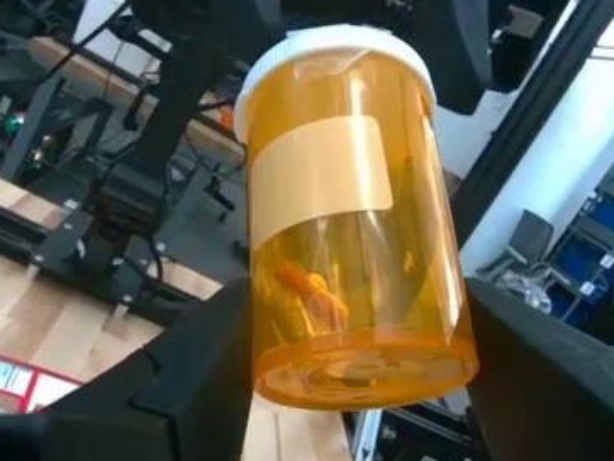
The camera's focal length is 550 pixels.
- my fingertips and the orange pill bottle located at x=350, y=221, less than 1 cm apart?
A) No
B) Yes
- A
